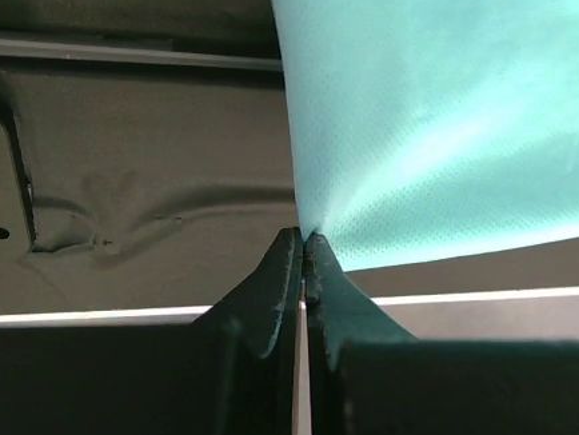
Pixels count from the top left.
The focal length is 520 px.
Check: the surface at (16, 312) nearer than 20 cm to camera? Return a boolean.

false

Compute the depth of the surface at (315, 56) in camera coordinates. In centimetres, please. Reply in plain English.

From where the picture was taken, the surface at (315, 56) is about 15.0 cm away.

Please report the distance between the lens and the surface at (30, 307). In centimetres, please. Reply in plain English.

Seen from the camera, the surface at (30, 307) lies at a depth of 24.0 cm.

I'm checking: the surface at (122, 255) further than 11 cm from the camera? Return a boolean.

true

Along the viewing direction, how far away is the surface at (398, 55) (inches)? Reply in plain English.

The surface at (398, 55) sits 5.9 in from the camera.

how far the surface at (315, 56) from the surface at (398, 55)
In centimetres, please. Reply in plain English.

Taking depth into account, the surface at (315, 56) and the surface at (398, 55) are 2.5 cm apart.

